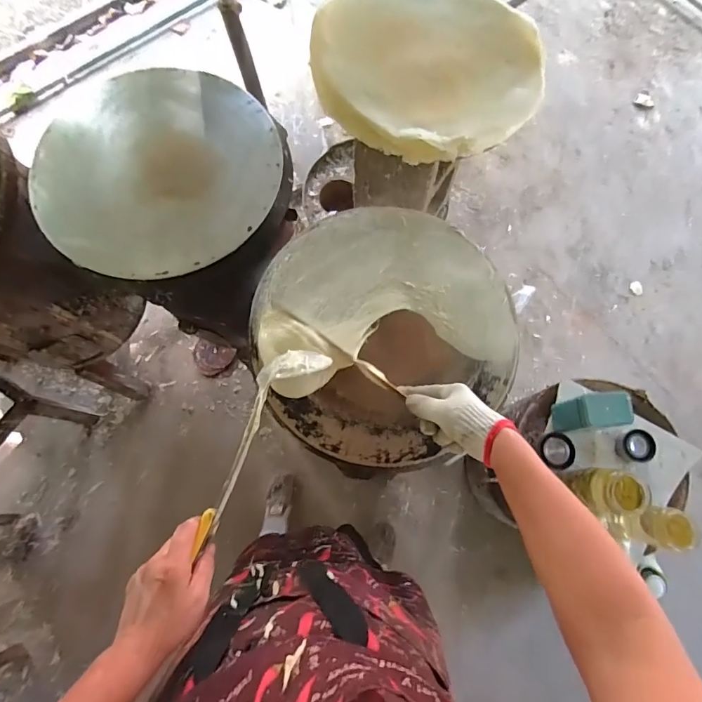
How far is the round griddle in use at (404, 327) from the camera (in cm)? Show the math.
Endpoints: (249, 334), (519, 334)
Actual span ≈ 39.4 cm
Span in the image = 519 - 249 = 270 px
Focal length ≈ 420 px
Depth = focal length * actual span / span in the image = 420 * 39.4 / 270 = 61.3 cm
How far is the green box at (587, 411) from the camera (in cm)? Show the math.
Endpoints: (550, 415), (632, 406)
Actual span ≈ 16.2 cm
Span in the image = sqrt((632 - 550)^2 + (415 - 406)^2) = 82 px
Depth = focal length * actual span / span in the image = 420 * 16.2 / 82 = 83.0 cm
